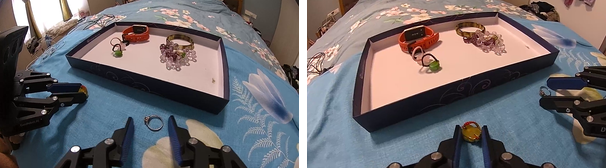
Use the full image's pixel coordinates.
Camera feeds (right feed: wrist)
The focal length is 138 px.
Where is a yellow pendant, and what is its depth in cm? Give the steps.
Location: (470, 134)
Edges: (471, 121), (471, 142)
Apparent size = 142 − 121 = 21 px
Physical size ≈ 2.0 cm
Depth = focal length × physical size / apparent size = 138 × 2.0 / 21 = 13.1 cm
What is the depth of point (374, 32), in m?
0.359
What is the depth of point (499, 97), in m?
0.159
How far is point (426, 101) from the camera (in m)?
0.127
